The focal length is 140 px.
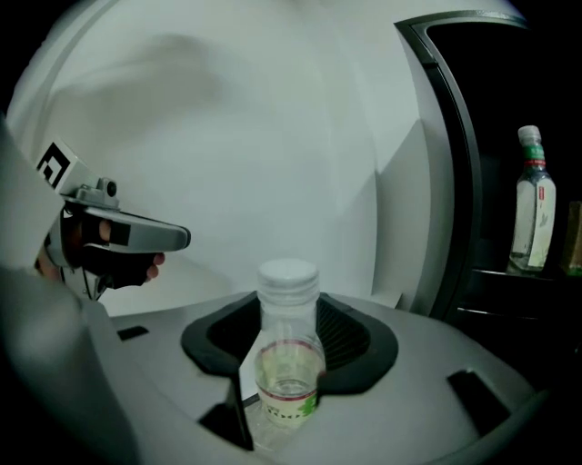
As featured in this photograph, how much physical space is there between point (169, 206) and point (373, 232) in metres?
0.584

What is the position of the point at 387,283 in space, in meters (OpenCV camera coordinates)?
(0.392, 0.226, 0.463)

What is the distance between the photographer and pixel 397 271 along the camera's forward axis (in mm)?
429

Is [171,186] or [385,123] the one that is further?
[385,123]

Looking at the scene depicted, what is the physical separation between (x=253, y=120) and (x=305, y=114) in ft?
0.683

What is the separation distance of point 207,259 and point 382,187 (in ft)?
1.990

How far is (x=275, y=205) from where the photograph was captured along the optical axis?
399 mm

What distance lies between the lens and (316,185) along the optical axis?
0.465 meters

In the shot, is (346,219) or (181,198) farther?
(346,219)

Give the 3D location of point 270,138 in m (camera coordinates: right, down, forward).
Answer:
(-0.058, -0.260, 0.355)

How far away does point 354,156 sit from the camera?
427mm

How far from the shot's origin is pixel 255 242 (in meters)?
0.384

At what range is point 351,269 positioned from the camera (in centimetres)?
51.0

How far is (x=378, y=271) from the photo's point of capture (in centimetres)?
48.9

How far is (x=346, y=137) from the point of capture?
428mm

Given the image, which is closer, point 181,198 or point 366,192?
point 181,198

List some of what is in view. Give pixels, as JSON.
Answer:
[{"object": "small clear bottle", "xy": [288, 358]}, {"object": "fridge", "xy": [444, 163]}]

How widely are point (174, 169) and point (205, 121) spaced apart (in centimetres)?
13.9
